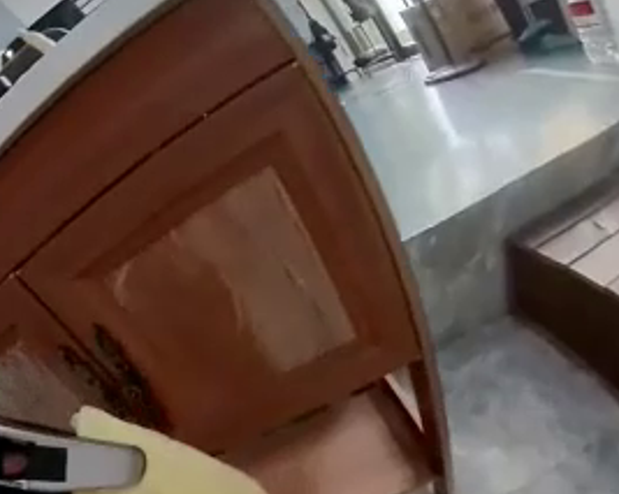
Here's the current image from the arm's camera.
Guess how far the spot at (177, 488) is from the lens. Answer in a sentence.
It's 17.2 centimetres away.
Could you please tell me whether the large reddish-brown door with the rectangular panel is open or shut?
It is shut.
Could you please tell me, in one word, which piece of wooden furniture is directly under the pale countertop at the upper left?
Cabinet
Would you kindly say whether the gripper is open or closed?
It isn't clear from this view whether the gripper is open or closed.
